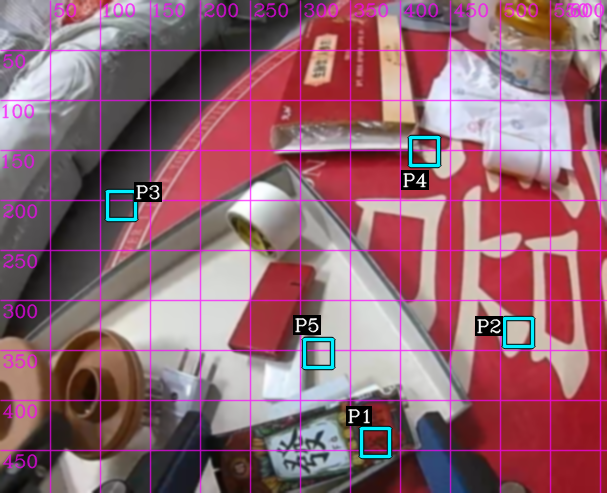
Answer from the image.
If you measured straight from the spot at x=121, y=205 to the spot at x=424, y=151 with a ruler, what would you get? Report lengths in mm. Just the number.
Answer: 935
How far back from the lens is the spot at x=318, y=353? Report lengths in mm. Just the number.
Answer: 218
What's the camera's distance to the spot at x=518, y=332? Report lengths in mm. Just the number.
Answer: 203
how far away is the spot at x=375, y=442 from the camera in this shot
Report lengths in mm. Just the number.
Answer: 98
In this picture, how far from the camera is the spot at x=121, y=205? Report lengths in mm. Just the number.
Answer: 986
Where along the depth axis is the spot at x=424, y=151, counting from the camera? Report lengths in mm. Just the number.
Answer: 300
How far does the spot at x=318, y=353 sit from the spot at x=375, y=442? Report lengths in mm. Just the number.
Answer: 121
